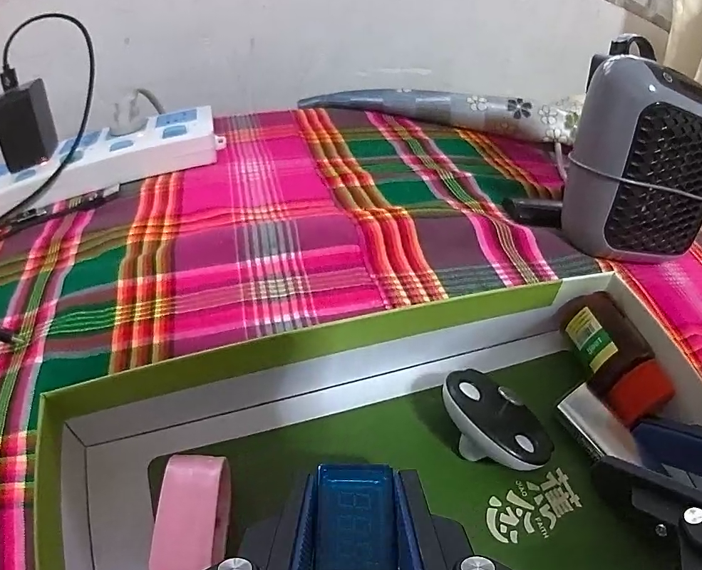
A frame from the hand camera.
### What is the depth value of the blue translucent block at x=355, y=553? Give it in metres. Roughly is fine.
The depth is 0.09 m.

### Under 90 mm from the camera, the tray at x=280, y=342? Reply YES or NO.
NO

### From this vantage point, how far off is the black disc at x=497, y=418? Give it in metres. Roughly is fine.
Close to 0.13 m.

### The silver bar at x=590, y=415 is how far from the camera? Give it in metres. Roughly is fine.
Looks like 0.15 m.

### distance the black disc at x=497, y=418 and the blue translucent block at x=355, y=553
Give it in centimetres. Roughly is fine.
I'd say 7 cm.

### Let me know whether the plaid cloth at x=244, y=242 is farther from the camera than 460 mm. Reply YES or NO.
NO

